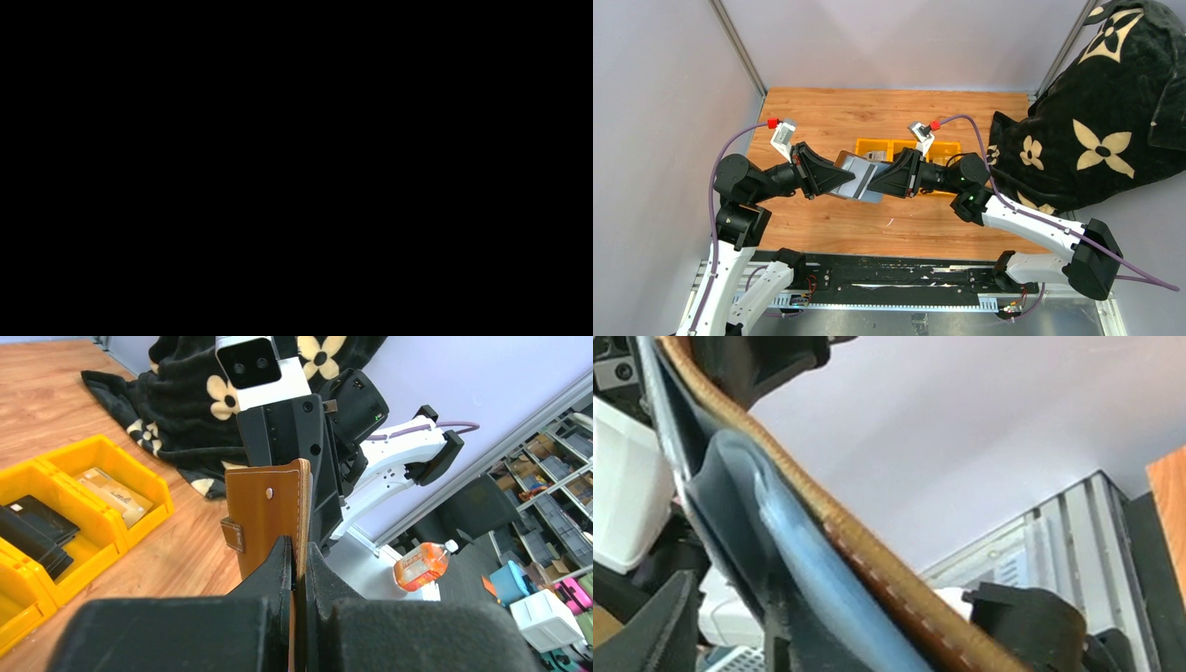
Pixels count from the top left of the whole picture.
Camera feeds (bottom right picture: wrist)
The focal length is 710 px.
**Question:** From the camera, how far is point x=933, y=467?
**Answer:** It's 770 millimetres away.

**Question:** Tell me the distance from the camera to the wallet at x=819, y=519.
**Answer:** Around 113 millimetres.

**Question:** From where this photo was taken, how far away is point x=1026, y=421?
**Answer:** 729 millimetres.

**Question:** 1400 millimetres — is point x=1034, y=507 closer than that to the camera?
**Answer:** Yes.

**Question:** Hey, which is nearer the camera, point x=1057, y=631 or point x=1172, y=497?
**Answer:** Point x=1057, y=631.

